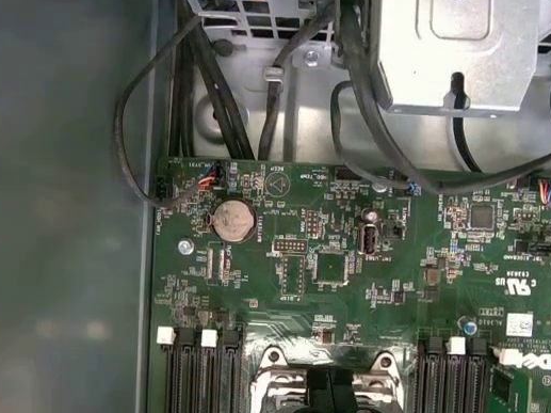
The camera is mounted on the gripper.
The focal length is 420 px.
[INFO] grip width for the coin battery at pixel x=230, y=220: 20 millimeters
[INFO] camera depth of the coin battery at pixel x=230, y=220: 204 millimeters
